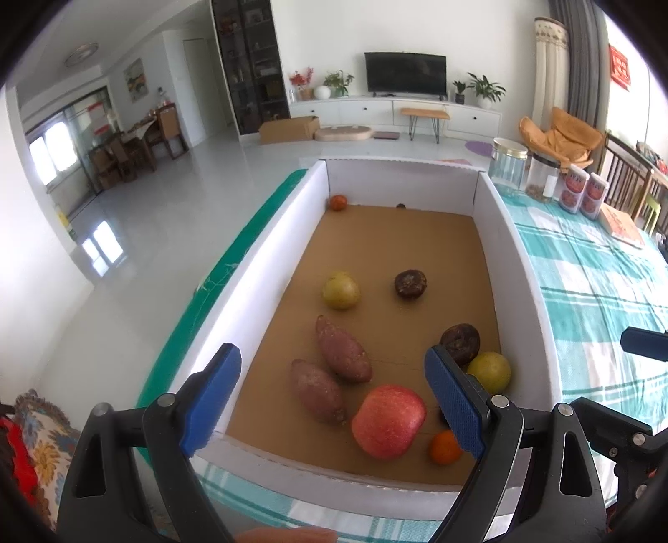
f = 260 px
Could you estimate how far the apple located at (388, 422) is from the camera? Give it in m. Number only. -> 0.17
